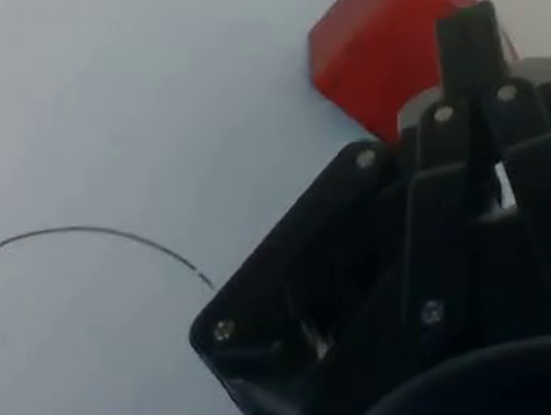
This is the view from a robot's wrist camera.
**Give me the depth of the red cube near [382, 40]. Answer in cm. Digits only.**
31.9

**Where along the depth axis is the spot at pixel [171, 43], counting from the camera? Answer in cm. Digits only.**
37.6

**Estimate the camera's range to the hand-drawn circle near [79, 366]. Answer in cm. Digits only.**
44.6

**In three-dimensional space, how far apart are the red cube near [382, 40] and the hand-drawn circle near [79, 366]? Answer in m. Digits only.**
0.208

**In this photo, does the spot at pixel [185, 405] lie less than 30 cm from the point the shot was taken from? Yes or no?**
no

